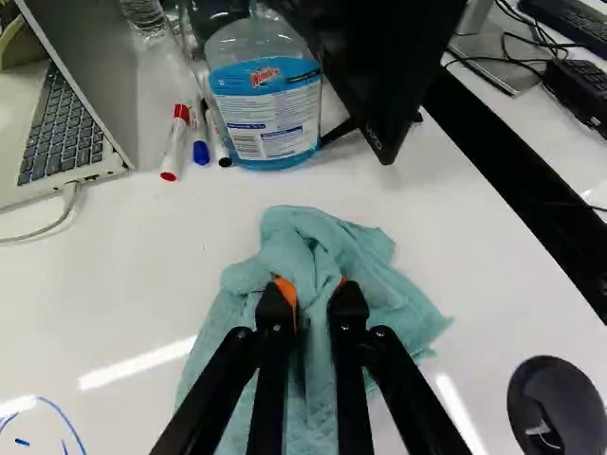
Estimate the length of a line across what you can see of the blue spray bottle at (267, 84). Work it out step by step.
Actual size ≈ 9.7 cm
Endpoints: (207, 84), (321, 84)
Size in pixels = 321 − 207 = 114 px
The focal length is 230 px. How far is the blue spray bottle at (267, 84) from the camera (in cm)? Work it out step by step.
Distance from the camera = focal length × actual size ÷ size in pixels = 230 × 9.7 ÷ 114 = 19.6 cm
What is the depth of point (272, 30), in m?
0.165
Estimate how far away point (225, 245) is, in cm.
23.6
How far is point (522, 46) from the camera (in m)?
0.375
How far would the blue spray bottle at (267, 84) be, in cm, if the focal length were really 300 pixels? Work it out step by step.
Distance from the camera = focal length × actual size ÷ size in pixels = 300 × 9.7 ÷ 114 = 25.5 cm
